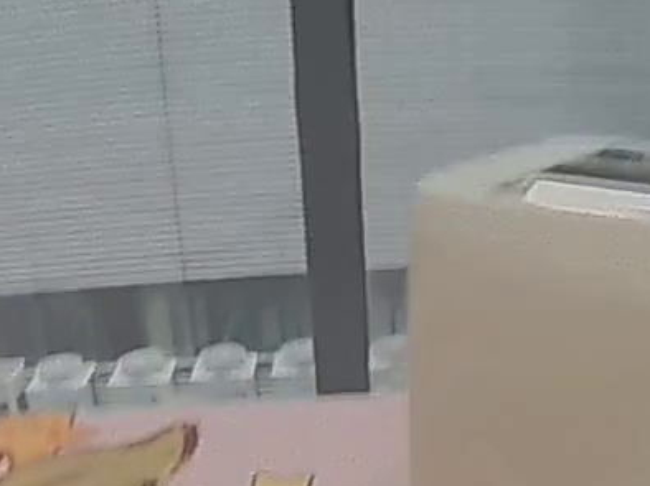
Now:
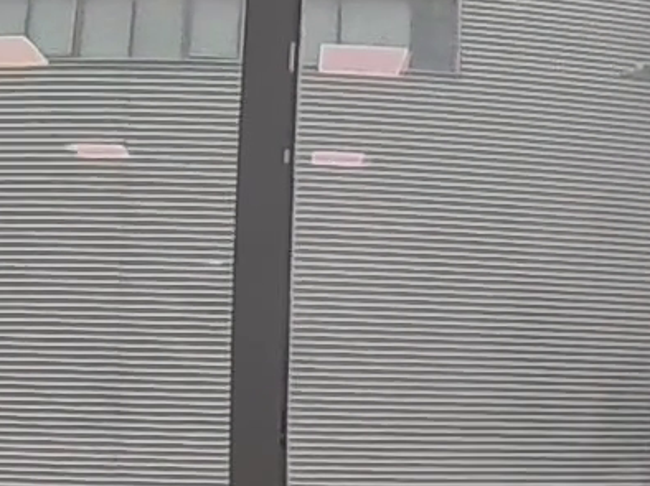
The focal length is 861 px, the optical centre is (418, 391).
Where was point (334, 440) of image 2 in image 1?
[399, 112]
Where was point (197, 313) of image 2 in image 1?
out of view
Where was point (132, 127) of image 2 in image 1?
out of view
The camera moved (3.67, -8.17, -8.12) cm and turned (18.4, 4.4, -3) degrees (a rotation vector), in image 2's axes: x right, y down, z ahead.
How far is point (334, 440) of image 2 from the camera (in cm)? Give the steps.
Same point in image 1: (399, 112)
Lens distortion: too large to triangulate
Depth ≈ 127.9 cm
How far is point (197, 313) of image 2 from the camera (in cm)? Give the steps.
Same point in image 1: out of view, so can't triangulate
Depth ≈ 128.8 cm
